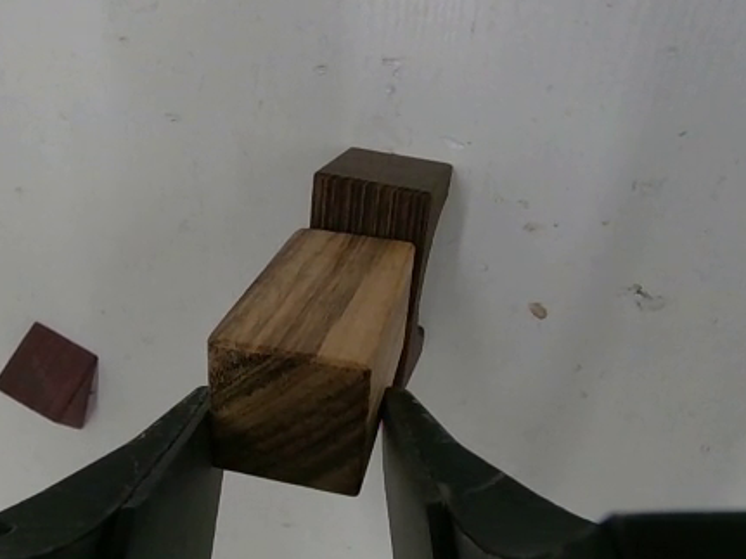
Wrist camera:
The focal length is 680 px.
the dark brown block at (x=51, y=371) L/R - Left.
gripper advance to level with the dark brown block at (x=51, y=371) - 67 mm.
